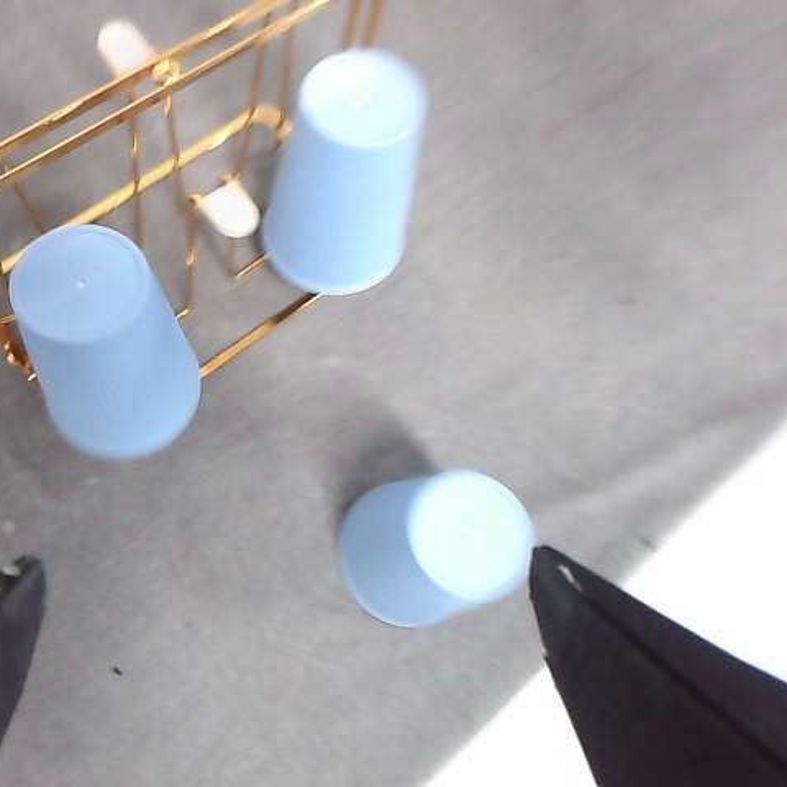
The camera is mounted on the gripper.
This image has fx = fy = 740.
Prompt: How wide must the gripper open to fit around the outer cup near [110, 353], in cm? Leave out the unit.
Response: 6.3

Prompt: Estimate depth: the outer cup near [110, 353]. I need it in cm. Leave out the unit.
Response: 30.9

